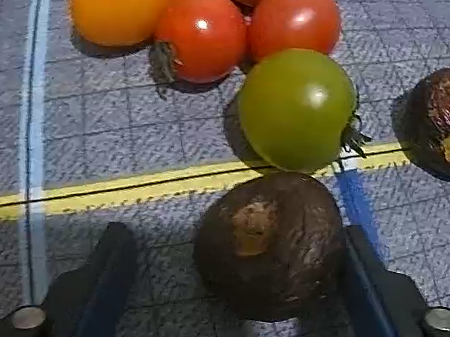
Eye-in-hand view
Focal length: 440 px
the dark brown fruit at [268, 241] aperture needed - 3.9 centimetres.
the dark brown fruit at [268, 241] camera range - 10.3 centimetres.
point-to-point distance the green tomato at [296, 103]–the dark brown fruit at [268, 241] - 3.7 centimetres.
